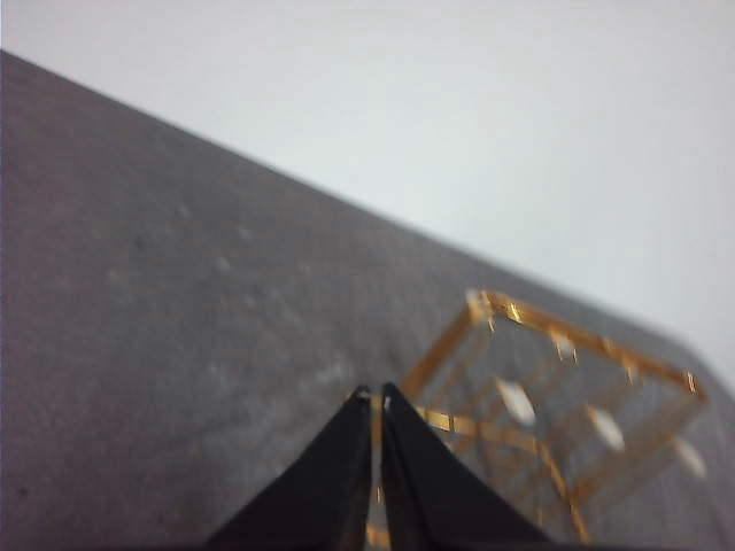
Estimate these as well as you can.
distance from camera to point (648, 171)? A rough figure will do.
831 mm.
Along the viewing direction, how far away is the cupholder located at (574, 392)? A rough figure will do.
684 mm.
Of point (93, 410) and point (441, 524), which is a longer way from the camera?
Point (93, 410).
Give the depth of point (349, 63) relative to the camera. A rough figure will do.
673 mm.
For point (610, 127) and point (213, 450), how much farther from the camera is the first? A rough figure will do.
422 mm.
